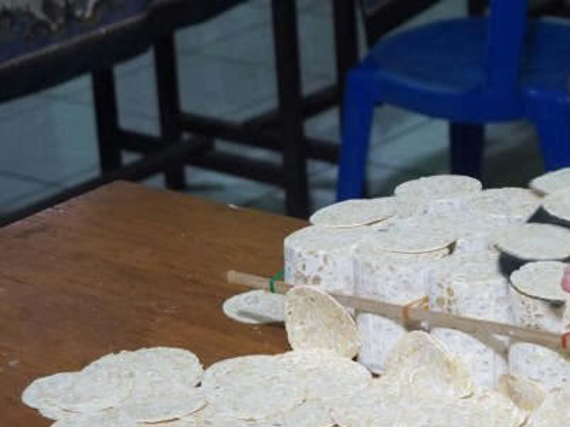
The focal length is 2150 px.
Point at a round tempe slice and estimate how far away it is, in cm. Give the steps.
Pixel: (153, 366)
Edges: (90, 363), (203, 369)
Span in the image = √((203 − 90)² + (369 − 363)²) = 113 px
Physical span ≈ 8.2 cm
Depth = focal length × physical span ÷ span in the image = 2150 × 8.2 ÷ 113 = 156.0 cm
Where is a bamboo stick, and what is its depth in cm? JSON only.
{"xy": [443, 319], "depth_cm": 150.4}
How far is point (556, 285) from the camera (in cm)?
147.9
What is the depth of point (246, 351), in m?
1.594
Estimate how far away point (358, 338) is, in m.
1.554
